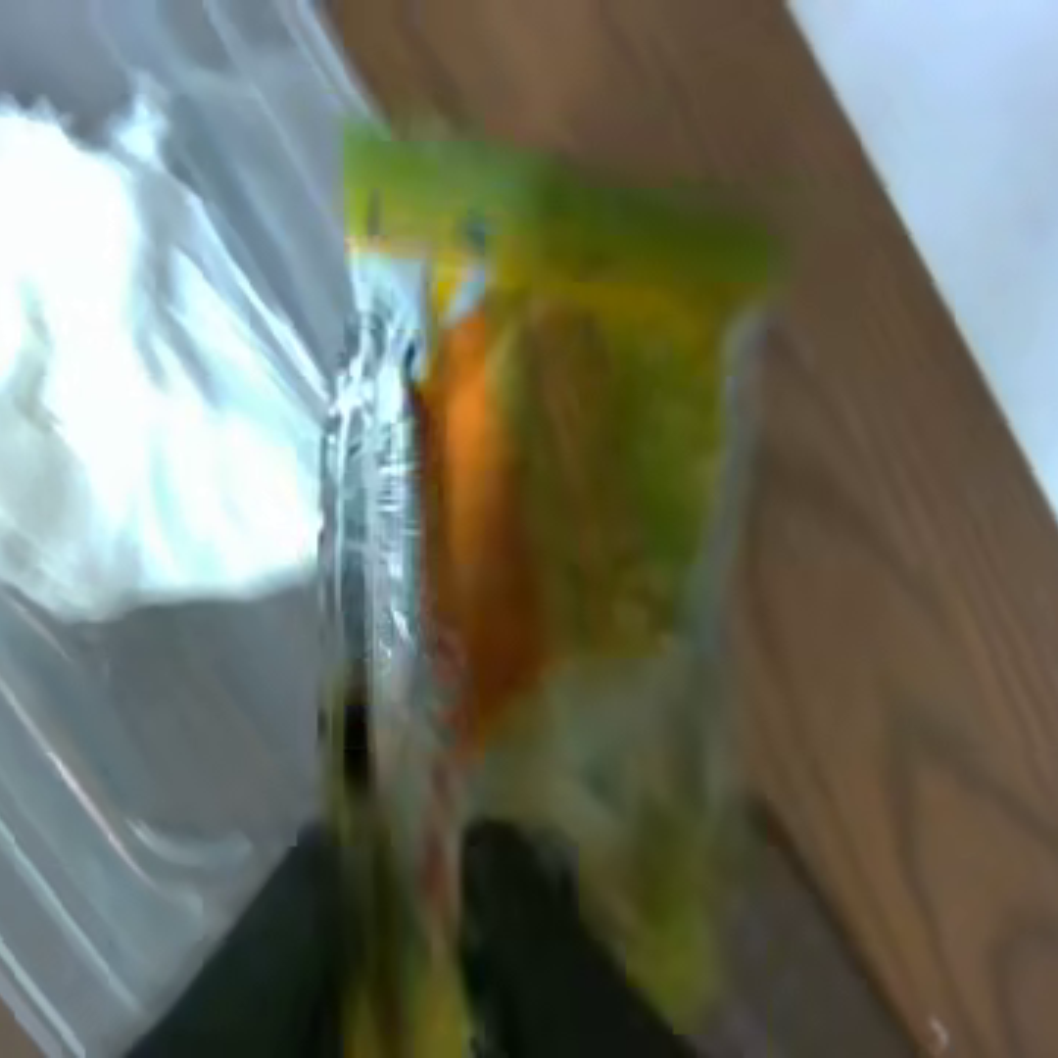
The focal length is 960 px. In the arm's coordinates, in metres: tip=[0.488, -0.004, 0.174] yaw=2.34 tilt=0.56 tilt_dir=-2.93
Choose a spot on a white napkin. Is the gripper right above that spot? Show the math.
White napkin: at (127, 498)
Going straight down, the gripper lands at: (186, 654)
Error right in the image ~ -0.018 m
Error up in the image ~ 0.042 m
Image right, in the arm's axes = (cos(yaw), sin(yaw)) = (cos(2.34), sin(2.34)) = (-0.696, 0.718)
Image up, in the arm's axes = (-sin(yaw), cos(yaw)) = (-0.718, -0.696)
Move = error right * image right + error up * image up = -0.018 * (-0.696, 0.718) + 0.042 * (-0.718, -0.696) = (-0.018, -0.042) m
Target = tip + move = (0.488, -0.004) + (-0.018, -0.042) = (0.470, -0.046) m
Distance to move = sqrt((-0.018)**2 + (-0.042)**2) = 0.046 m
Lined up (within 0.02 m)? 0.046 >= 0.02, so no
